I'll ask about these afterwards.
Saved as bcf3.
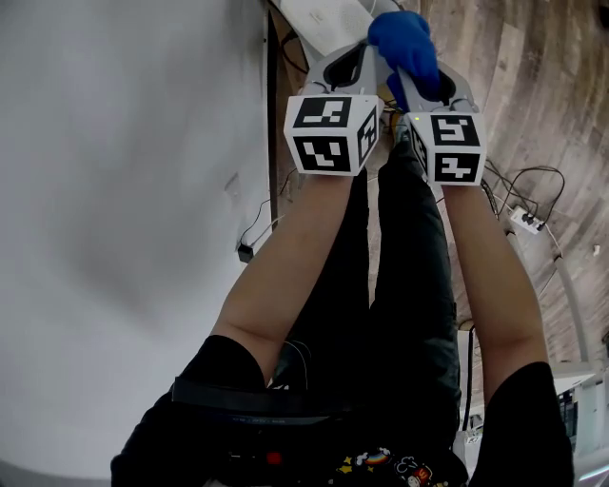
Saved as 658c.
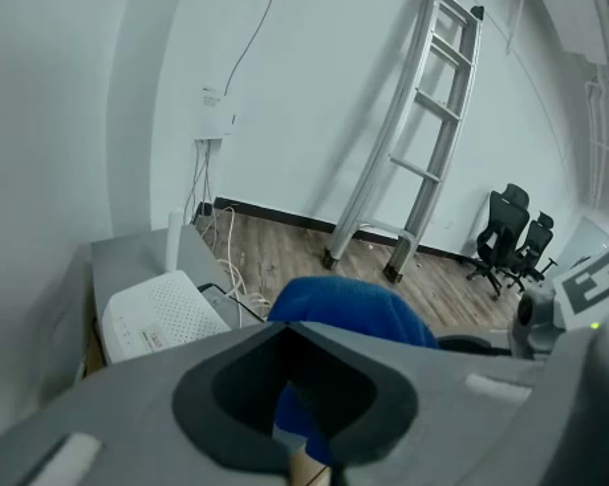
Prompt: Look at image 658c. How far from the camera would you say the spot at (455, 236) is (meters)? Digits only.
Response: 1.919

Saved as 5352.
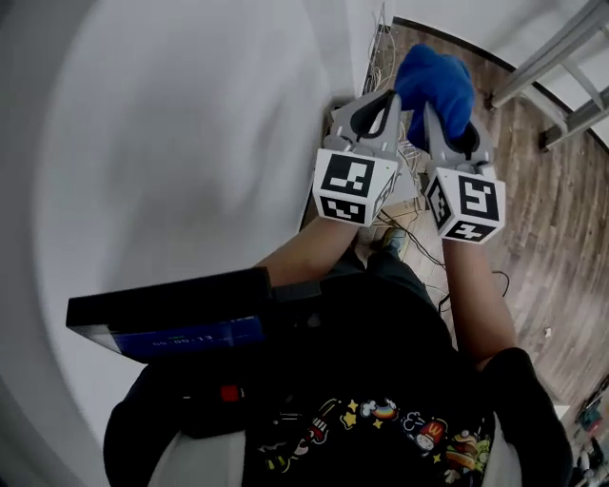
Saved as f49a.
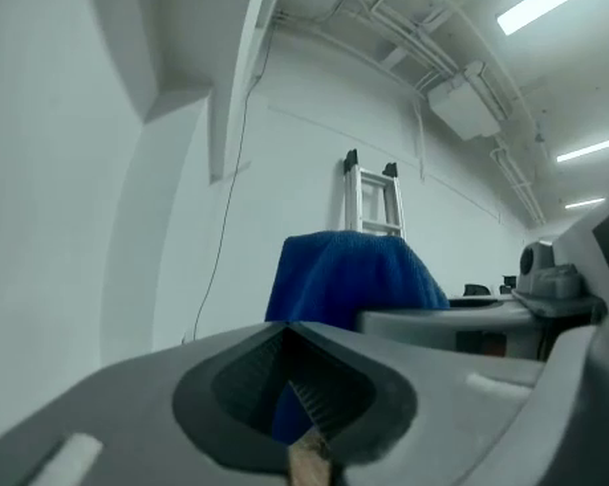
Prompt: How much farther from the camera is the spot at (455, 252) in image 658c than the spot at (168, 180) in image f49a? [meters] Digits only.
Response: 1.748

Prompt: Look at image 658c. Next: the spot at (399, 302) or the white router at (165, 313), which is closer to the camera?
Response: spot at (399, 302)

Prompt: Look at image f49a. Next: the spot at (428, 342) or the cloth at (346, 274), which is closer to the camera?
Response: spot at (428, 342)

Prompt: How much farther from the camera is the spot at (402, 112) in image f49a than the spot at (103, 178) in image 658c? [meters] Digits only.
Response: 1.521

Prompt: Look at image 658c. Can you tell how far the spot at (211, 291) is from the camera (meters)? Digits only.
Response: 0.283

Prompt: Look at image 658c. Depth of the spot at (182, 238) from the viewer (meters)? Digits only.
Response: 0.368

